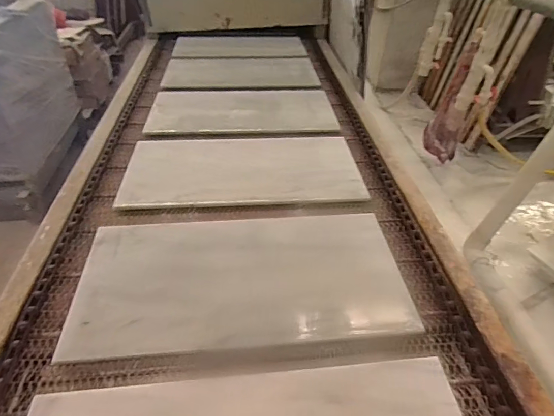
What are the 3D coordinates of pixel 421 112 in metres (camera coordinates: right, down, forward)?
(0.951, -0.630, 2.551)

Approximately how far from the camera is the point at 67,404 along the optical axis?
0.553m

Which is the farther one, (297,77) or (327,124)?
(297,77)

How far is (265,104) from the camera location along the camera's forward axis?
1289mm

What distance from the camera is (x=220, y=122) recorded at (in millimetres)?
1185

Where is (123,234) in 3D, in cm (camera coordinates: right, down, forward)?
(-31.1, 5.4, 78.6)

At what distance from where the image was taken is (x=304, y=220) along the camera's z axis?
85.5 cm

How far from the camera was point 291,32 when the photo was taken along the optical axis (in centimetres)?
183.0

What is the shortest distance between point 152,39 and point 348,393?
1.697 meters

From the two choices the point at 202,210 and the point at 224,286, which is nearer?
the point at 224,286

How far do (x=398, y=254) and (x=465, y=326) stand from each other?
0.188m

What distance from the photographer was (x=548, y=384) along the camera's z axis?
3.748 feet

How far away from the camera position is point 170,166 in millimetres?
917

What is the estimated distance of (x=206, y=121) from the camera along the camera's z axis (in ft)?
3.907

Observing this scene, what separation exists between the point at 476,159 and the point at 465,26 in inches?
32.36

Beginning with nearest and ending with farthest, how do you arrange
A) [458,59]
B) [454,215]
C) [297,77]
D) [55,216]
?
[55,216], [297,77], [454,215], [458,59]

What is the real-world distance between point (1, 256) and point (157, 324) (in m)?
1.350

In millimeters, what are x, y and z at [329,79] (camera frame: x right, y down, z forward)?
(199, -493, 1485)

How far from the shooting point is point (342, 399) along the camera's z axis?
0.562m

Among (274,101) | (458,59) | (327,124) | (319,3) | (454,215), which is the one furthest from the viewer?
(458,59)

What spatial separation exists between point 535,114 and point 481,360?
6.656 feet

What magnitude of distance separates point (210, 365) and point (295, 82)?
1086mm

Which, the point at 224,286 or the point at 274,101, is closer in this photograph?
the point at 224,286
